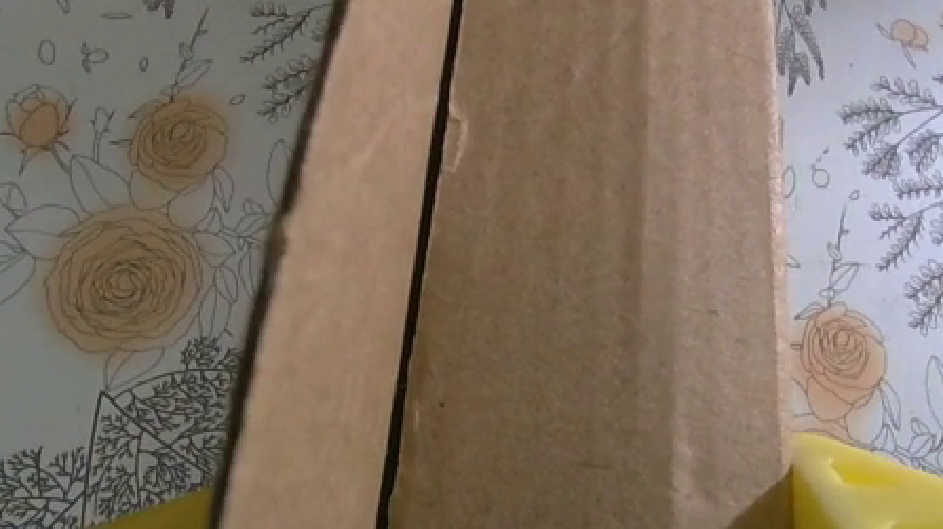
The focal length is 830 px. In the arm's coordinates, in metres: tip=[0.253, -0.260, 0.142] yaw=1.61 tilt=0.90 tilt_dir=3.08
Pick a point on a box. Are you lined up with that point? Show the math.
Box: pixel (505, 468)
Spot straight below the gripper: (573, 480)
Offset right in the picture ≈ -0.008 m
Offset up in the picture ≈ -0.001 m
Picture right, in the arm's axes = (cos(yaw), sin(yaw)) = (cos(1.61), sin(1.61)) = (-0.039, 0.999)
Picture up, in the arm's axes = (-sin(yaw), cos(yaw)) = (-0.999, -0.039)
Move = offset right × picture right + offset up × picture up = -0.008 × (-0.039, 0.999) + (-0.001) × (-0.999, -0.039) = (0.001, -0.008) m
Goal = tip + move = (0.253, -0.260) + (0.001, -0.008) = (0.254, -0.268) m
Length of the move = √(0.001² + (-0.008)²) = 0.008 m
Lined up (within 0.02 m)? 0.008 < 0.02, so yes
